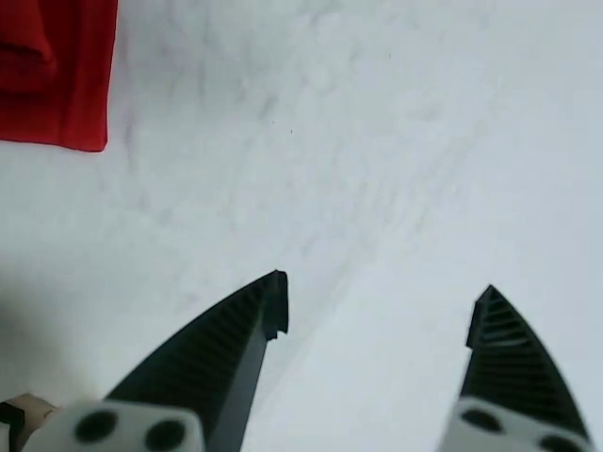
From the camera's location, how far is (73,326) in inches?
8.15

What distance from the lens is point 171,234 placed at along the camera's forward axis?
0.21 metres

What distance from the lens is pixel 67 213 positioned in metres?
0.20

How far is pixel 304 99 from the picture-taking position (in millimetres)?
225

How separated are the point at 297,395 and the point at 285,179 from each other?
0.409 feet

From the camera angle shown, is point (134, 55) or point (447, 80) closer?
point (134, 55)

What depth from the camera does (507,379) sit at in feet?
0.29

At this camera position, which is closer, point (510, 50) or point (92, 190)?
point (92, 190)

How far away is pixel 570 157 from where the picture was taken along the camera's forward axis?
28.1 cm

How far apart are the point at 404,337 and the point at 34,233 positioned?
0.21m

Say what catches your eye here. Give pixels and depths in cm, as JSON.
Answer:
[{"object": "red shirt", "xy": [57, 75], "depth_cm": 18.9}, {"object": "bare table", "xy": [376, 112], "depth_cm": 23.7}]

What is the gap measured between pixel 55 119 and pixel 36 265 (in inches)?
2.68

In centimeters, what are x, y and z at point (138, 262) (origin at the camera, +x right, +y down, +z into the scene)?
(-8.6, 1.8, 21.2)

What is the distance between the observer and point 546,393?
0.08 meters

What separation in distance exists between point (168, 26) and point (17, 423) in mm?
204

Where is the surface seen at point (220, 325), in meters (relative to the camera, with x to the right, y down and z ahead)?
(-0.023, 0.025, 0.106)

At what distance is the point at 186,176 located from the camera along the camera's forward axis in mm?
213

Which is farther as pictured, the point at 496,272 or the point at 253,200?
the point at 496,272
